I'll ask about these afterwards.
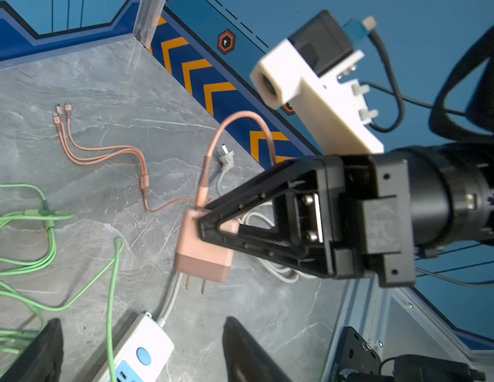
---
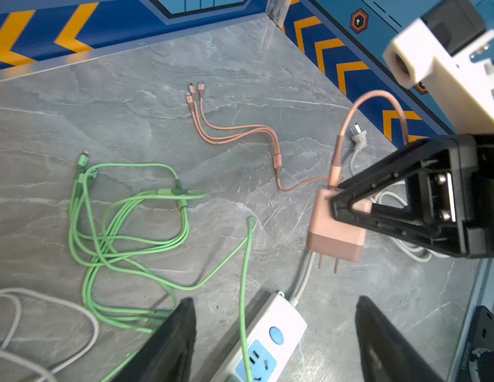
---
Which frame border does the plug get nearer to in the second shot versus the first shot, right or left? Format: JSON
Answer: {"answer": "right"}
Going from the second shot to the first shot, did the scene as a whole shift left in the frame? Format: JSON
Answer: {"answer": "yes"}
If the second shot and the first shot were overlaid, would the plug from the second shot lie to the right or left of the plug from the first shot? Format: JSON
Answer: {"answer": "right"}
